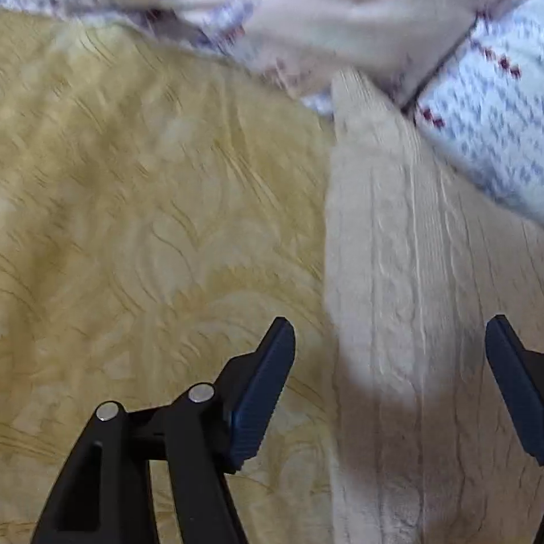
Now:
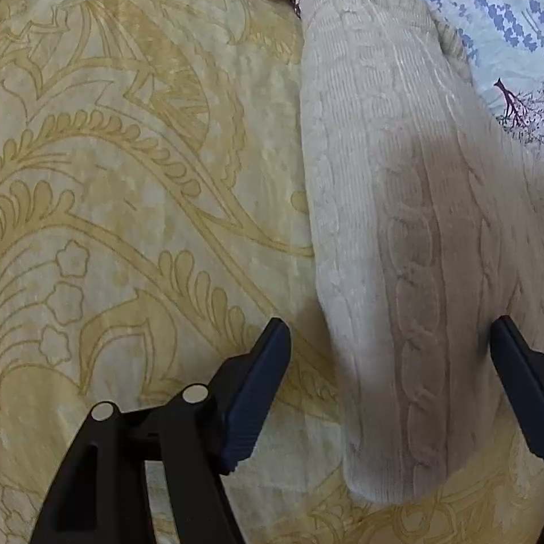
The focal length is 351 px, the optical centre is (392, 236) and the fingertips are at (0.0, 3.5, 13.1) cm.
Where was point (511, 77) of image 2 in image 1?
out of view
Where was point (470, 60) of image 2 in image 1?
[538, 187]
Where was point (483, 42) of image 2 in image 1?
out of view
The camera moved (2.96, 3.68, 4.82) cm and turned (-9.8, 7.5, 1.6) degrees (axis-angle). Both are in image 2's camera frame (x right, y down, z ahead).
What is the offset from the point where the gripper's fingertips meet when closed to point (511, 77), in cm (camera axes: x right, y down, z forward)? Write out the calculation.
Match in image 1: out of view, so can't triangulate
Depth by eye ≈ 25.3 cm
Right of the camera ≈ 9.7 cm
Down from the camera ≈ -12.9 cm
Offset = (right, down, depth) - fingertips = (9.7, -12.9, 25.3) - (0.0, 3.5, 13.1) = (9.7, -16.4, 12.2) cm
Would closing now pinch that exact spot? no
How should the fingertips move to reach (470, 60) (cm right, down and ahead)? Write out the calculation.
Match in image 1: (538, 187)
Lens distortion: too large to triangulate
Depth by eye ≈ 23.1 cm
Right of the camera ≈ 5.8 cm
Down from the camera ≈ -13.0 cm
Offset = (right, down, depth) - fingertips = (5.8, -13.0, 23.1) - (0.0, 3.5, 13.1) = (5.8, -16.5, 10.0) cm
Would closing now pinch that exact spot? no
